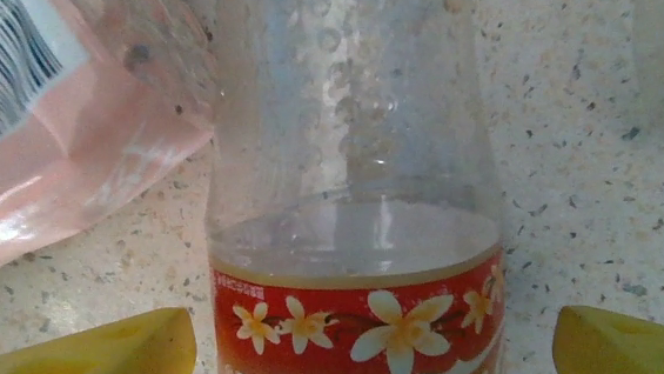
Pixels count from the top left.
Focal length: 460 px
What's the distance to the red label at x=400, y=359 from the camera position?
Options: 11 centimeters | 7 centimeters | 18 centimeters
7 centimeters
